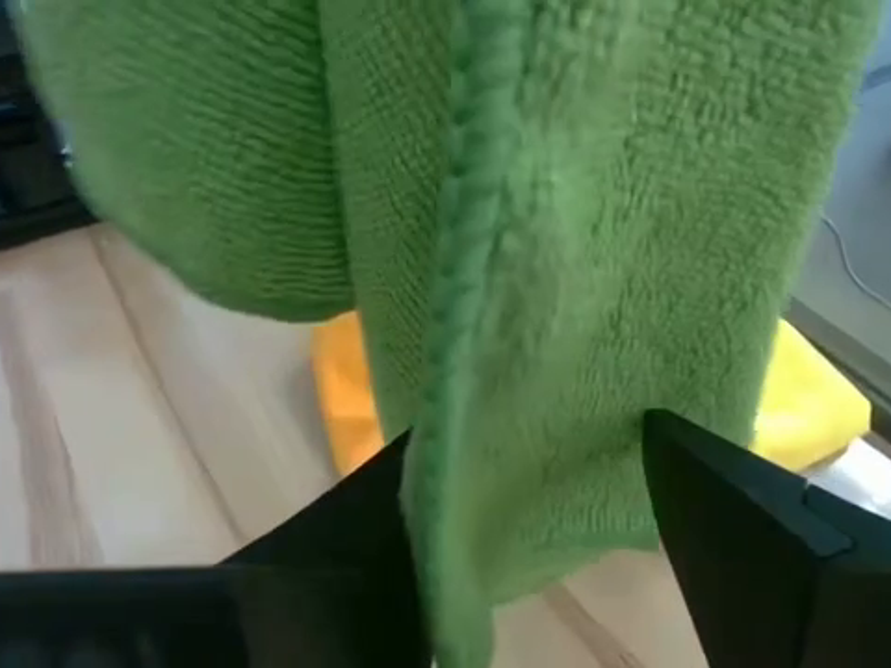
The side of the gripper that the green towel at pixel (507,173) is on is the left.
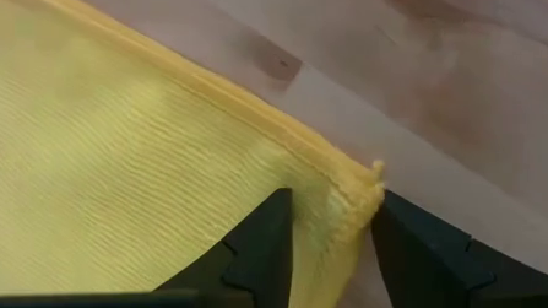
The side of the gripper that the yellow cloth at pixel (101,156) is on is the left.
